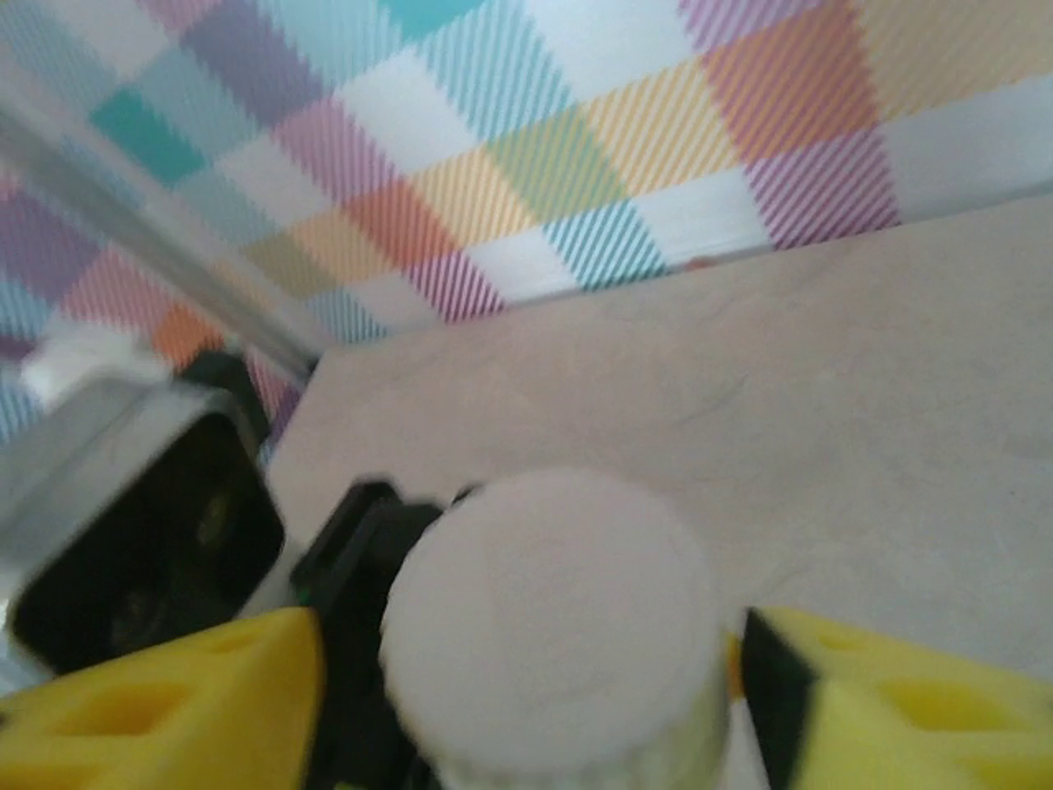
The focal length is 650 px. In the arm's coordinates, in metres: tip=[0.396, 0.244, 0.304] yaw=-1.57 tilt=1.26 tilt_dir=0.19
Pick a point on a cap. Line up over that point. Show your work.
Cap: at (552, 626)
Going straight down, the gripper lands at: (529, 641)
Error right in the picture ≈ 0.013 m
Error up in the picture ≈ -0.008 m (as if seen from straight overhead; perspective puts the point's pixel above the landing spot)
Picture right, in the arm's axes = (cos(yaw), sin(yaw)) = (cos(-1.57), sin(-1.57)) = (0.001, -1.000)
Picture up, in the arm's axes = (-sin(yaw), cos(yaw)) = (1.000, 0.001)
Move = error right × picture right + error up × picture up = 0.013 × (0.001, -1.000) + (-0.008) × (1.000, 0.001) = (-0.008, -0.013) m
Target = tip + move = (0.396, 0.244) + (-0.008, -0.013) = (0.388, 0.231) m
Length of the move = √((-0.008)² + (-0.013)²) = 0.015 m
Already lined up (within 0.02 m)? 0.015 < 0.02, so yes
